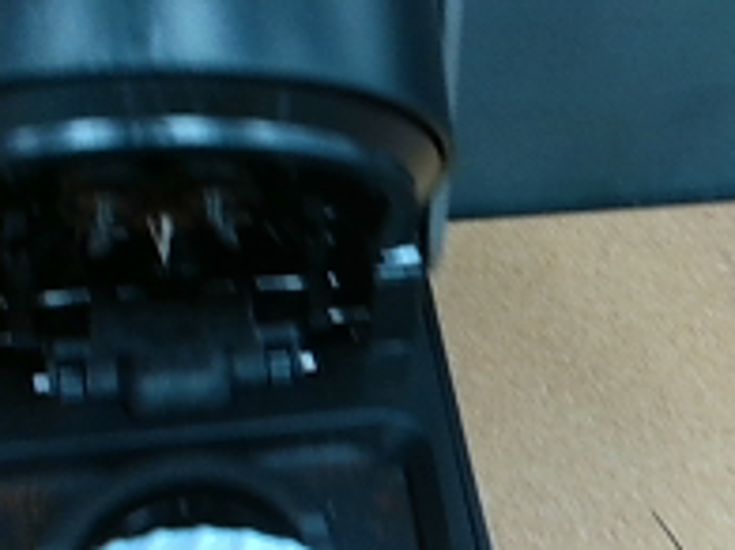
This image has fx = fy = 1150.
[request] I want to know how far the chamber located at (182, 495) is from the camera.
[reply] 24.2 cm
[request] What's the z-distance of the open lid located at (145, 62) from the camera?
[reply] 16.0 cm
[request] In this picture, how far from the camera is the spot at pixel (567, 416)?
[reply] 57.8 cm
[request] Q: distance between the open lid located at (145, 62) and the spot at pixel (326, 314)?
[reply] 11.5 cm
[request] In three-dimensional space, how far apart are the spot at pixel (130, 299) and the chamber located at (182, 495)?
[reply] 4.2 cm
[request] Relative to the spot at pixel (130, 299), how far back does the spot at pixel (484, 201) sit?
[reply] 43.7 cm
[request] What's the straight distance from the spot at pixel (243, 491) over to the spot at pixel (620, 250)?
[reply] 45.2 cm
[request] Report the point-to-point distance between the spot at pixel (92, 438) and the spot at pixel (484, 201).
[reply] 46.1 cm
